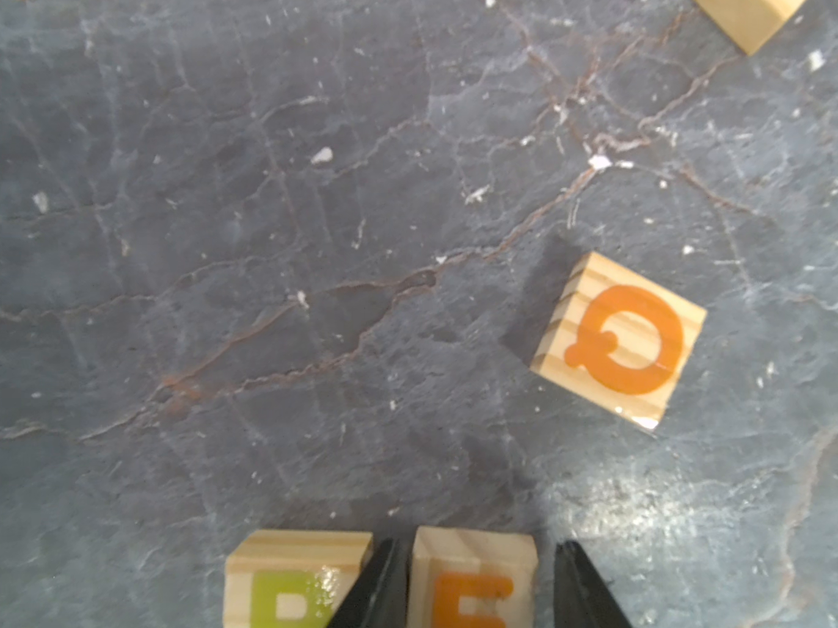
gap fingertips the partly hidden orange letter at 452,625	1.3 centimeters
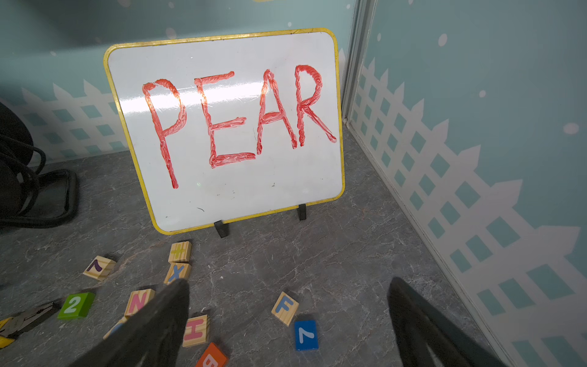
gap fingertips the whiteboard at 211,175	29.7 centimeters
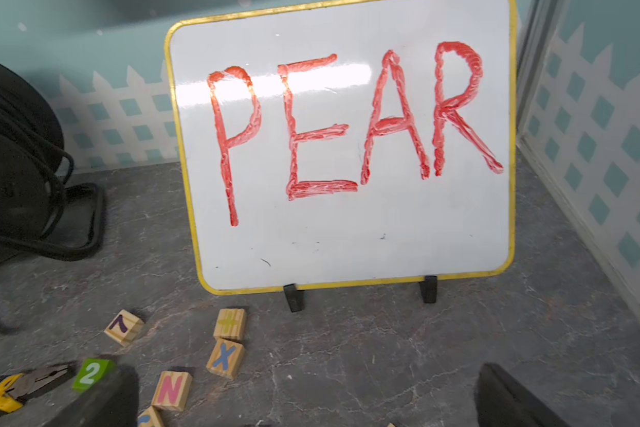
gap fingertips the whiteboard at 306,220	29.0 centimeters
